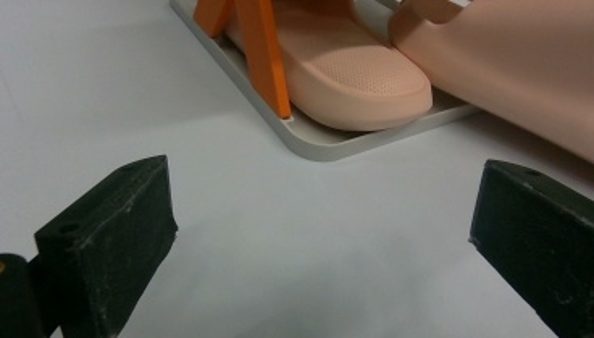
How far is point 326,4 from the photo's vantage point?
26.6 cm

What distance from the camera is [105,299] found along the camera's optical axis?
6.6 centimetres

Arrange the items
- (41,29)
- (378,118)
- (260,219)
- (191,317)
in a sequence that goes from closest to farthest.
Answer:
(191,317) → (260,219) → (378,118) → (41,29)

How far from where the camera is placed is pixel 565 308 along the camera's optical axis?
0.073m

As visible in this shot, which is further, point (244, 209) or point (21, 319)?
point (244, 209)

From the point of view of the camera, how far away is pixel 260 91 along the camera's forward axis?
20.9cm

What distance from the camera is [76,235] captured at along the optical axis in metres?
0.061

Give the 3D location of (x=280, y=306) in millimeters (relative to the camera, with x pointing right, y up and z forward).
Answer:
(-7, -52, 134)

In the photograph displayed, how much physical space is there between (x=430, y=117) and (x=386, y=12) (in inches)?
8.22

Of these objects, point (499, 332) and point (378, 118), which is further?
point (378, 118)

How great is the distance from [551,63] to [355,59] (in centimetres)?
10.7

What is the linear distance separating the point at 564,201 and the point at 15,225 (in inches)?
7.32

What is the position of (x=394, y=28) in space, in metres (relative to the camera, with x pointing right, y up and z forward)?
(0.074, 0.107, 0.266)

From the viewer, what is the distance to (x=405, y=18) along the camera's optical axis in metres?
0.255

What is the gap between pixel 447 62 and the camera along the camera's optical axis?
23.6 centimetres

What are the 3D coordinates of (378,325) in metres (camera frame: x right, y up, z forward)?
(0.031, -0.060, 0.134)

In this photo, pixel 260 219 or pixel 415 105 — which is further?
pixel 415 105

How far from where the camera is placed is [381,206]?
17.9 centimetres

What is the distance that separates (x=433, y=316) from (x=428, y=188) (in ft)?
0.240

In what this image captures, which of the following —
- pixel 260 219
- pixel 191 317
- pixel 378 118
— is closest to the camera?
pixel 191 317

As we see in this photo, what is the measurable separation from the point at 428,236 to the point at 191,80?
0.581 feet

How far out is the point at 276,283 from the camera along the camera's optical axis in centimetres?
14.1

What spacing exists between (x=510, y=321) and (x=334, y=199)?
3.49 inches
